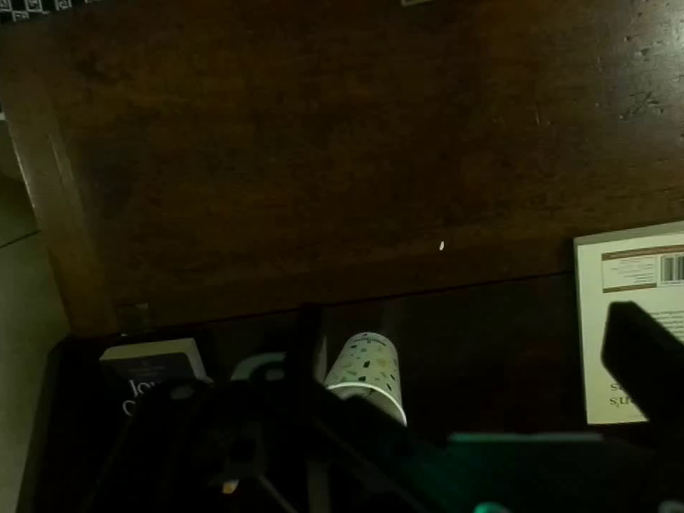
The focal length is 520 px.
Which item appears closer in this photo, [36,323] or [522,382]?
[522,382]

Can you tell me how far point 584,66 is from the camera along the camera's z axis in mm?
429

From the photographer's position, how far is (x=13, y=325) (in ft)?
3.850

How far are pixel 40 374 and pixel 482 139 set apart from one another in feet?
3.902

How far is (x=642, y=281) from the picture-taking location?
46.1cm

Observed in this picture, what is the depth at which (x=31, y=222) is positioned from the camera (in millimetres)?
1246

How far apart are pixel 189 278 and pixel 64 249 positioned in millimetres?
141

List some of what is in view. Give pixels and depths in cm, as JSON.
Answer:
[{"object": "dark thick book", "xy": [149, 366], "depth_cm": 57.6}, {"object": "white speckled paper cup", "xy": [369, 361], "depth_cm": 48.1}, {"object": "white book", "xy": [591, 321], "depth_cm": 48.3}]

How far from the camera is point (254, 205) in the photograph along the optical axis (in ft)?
1.718

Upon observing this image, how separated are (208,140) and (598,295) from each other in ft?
1.297

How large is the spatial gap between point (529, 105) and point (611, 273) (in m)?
0.170

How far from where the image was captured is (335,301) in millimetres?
544

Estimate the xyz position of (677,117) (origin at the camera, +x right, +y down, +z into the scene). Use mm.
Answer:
(284, -118, 430)

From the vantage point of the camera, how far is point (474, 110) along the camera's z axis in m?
0.456

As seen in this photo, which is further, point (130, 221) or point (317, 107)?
point (130, 221)

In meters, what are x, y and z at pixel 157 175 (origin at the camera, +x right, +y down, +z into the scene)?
(-0.183, -0.081, 0.531)

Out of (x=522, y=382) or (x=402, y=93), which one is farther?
(x=522, y=382)

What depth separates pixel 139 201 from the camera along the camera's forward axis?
545 millimetres
